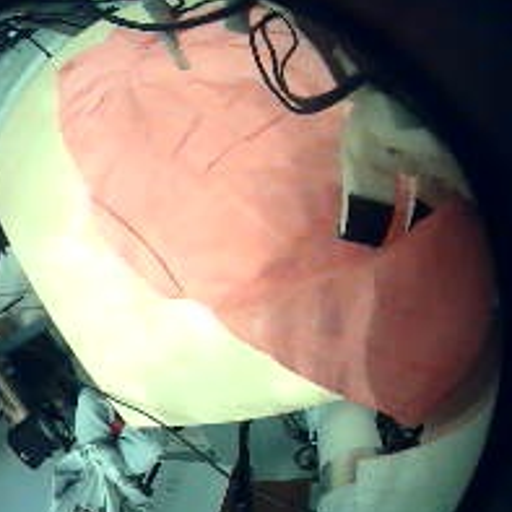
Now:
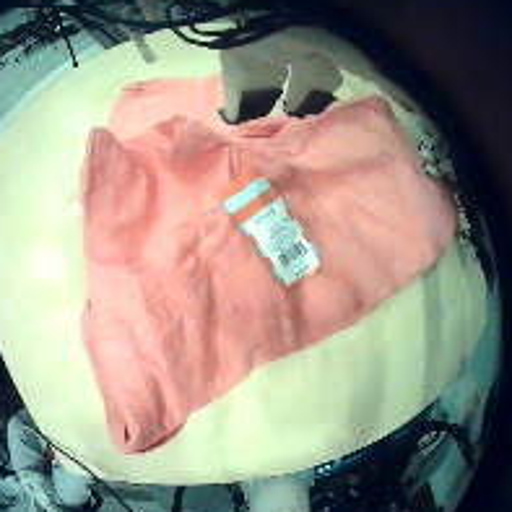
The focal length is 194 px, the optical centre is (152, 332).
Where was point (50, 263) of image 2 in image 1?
[88, 217]
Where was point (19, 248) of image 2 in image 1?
[53, 215]
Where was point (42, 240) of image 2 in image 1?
[75, 199]
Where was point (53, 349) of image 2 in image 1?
[105, 300]
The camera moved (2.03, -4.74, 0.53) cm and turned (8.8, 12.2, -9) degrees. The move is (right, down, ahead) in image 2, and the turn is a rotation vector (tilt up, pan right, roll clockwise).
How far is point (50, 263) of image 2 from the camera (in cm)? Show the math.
Same point in image 1: (88, 217)
Lens distortion: too large to triangulate
Depth ~ 23.8 cm
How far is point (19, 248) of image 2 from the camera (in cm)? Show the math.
Same point in image 1: (53, 215)
Lens distortion: too large to triangulate
Depth ~ 25.2 cm
